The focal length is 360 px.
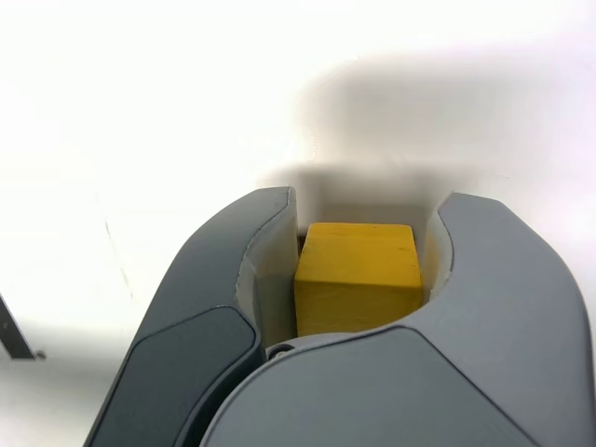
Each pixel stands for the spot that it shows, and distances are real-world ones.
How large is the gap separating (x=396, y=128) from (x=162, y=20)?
0.381 ft

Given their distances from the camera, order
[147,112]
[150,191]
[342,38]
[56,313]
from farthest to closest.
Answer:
[56,313] → [150,191] → [147,112] → [342,38]

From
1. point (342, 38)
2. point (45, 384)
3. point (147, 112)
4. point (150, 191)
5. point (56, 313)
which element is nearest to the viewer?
point (342, 38)

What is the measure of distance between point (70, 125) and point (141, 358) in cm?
16.3

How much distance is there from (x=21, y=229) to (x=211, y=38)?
6.41 inches

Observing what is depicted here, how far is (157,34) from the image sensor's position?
0.16 metres

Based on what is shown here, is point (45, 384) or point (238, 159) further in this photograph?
point (45, 384)

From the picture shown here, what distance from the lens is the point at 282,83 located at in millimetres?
167

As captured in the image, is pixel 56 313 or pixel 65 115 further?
pixel 56 313

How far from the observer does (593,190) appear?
180mm

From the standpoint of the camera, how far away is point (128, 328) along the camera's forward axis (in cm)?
24.8

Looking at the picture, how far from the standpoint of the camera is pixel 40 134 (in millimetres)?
187

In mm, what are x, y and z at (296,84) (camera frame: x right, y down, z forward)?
(1, -64, 167)

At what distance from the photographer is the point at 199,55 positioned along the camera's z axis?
164 millimetres

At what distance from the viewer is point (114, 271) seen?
0.741 feet

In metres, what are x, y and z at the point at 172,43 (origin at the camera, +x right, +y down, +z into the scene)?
(-0.055, -0.081, 0.162)

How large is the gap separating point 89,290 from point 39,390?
127mm

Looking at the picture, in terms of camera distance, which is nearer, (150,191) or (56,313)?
(150,191)

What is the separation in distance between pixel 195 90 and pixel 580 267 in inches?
8.93

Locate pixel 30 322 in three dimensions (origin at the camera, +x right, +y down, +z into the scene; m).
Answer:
(-0.186, 0.069, 0.253)

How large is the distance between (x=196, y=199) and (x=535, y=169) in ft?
0.57

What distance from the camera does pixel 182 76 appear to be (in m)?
0.17

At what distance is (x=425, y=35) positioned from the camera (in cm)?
15.4
